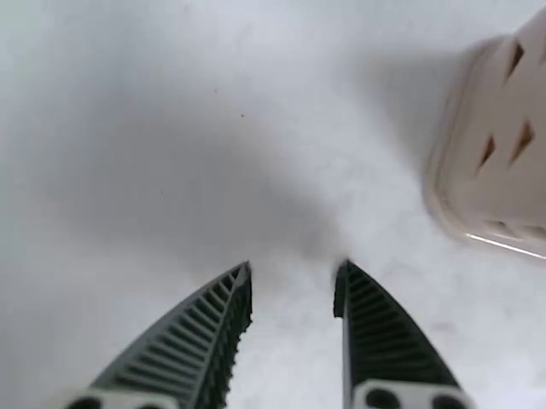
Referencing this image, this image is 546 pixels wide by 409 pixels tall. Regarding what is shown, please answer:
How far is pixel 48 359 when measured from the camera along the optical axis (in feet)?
0.501

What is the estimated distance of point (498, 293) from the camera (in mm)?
146

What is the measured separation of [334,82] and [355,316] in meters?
0.083

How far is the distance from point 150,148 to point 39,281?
67 millimetres

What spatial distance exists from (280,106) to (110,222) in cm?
7.7

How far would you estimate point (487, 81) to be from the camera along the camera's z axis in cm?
12.0

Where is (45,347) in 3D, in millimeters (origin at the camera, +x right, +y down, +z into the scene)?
(-85, 58, 152)

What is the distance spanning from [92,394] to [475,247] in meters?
0.133

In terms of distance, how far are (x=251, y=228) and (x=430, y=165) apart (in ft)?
0.227

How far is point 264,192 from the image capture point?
0.474 feet

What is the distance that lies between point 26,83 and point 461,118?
156 millimetres

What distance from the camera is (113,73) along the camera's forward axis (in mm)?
142

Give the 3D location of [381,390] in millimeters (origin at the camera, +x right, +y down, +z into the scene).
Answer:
(22, 35, 72)

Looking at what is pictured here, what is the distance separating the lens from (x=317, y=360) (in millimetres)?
150

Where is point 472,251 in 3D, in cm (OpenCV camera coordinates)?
(7.7, 1.9, 14.5)

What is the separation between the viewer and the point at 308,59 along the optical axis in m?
0.140

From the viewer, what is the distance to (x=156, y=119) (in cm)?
14.3

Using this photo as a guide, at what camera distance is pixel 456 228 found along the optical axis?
138mm
